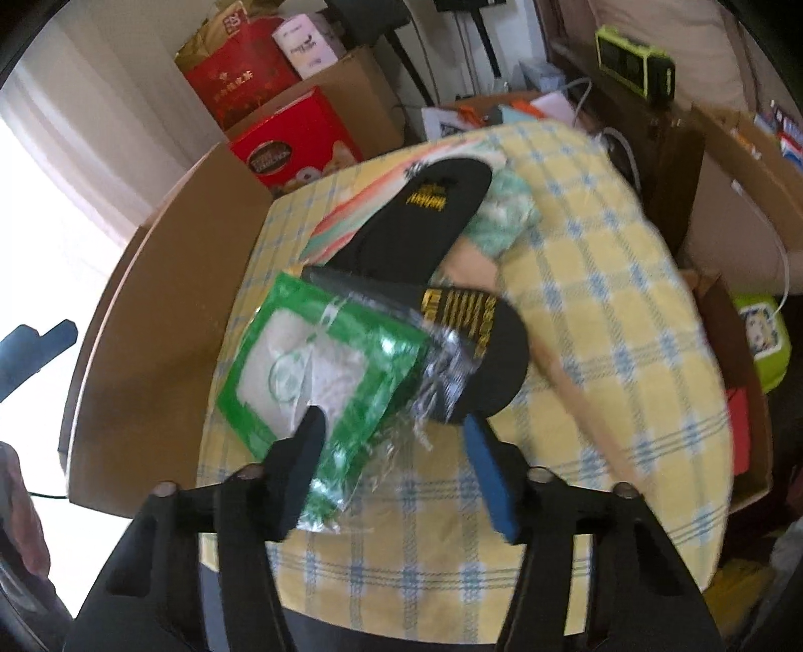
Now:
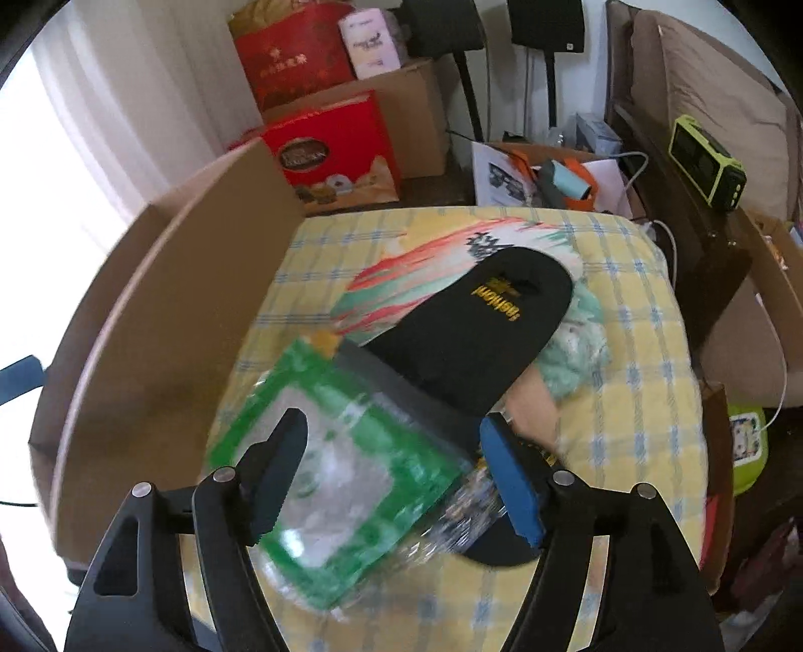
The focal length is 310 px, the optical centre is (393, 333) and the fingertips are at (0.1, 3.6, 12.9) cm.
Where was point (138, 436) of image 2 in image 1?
[145, 408]
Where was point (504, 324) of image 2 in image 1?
[434, 215]
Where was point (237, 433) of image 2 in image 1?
[235, 371]
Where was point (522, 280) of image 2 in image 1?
[442, 178]
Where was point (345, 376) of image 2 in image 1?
[320, 289]
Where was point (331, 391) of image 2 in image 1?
[311, 303]
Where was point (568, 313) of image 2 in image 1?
[491, 192]
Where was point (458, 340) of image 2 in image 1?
[398, 237]
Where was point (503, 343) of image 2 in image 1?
[435, 228]
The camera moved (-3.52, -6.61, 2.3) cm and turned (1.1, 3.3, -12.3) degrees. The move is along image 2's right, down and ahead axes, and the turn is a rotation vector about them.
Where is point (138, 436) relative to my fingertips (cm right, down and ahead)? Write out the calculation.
Same point in image 1: (145, 408)
Lens distortion: too large to triangulate
Estimated depth ≈ 14.2 cm
Right of the camera ≈ -16.7 cm
Down from the camera ≈ 6.7 cm
From the fingertips = (right, down, depth) − fingertips = (-16.7, 6.7, 14.2) − (0.1, 3.6, 12.9) = (-16.8, 3.1, 1.3) cm
Is that point where the fingertips would close? no
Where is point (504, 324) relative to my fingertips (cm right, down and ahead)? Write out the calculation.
Same point in image 1: (434, 215)
Lens distortion: too large to triangulate
Estimated depth ≈ 18.1 cm
Right of the camera ≈ 6.8 cm
Down from the camera ≈ -0.5 cm
From the fingertips = (right, down, depth) − fingertips = (6.8, -0.5, 18.1) − (0.1, 3.6, 12.9) = (6.7, -4.1, 5.2) cm
Is that point where the fingertips would close? no
